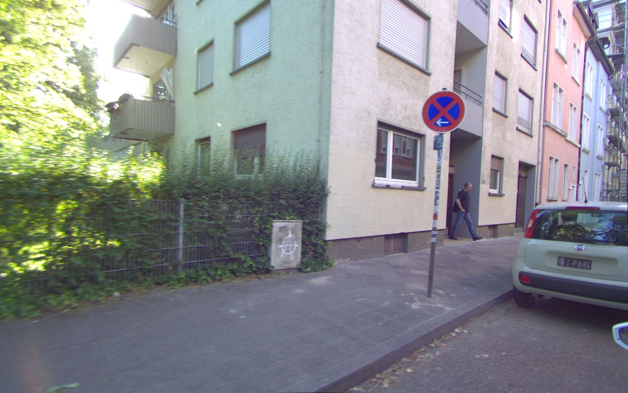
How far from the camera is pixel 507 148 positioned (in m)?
12.3

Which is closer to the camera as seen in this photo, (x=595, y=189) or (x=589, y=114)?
(x=589, y=114)

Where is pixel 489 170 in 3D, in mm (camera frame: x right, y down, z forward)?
(6484, -1016, 12093)

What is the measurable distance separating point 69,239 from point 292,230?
2946mm

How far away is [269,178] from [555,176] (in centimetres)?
1761

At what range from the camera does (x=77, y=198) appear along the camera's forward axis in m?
3.59

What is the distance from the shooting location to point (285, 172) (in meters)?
5.68

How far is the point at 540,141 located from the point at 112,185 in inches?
667

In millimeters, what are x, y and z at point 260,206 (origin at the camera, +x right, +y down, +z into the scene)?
(-890, 123, 5153)

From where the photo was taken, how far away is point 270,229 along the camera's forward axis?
5.10 meters

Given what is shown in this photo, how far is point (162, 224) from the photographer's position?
13.6ft

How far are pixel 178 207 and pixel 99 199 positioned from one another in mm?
874

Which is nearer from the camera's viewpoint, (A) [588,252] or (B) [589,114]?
(A) [588,252]

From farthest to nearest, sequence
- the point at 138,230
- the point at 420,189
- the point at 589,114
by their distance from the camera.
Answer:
the point at 589,114 → the point at 420,189 → the point at 138,230

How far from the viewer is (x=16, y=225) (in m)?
3.23

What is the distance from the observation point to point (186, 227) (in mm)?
4524

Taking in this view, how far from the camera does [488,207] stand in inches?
442

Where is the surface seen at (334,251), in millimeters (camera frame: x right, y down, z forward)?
(333, 953, 6056)

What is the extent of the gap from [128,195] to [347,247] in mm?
3926

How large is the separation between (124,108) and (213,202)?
8.69m

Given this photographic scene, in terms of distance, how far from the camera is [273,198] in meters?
5.43

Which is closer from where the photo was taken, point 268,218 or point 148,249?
point 148,249

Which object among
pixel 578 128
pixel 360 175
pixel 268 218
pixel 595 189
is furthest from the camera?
pixel 595 189
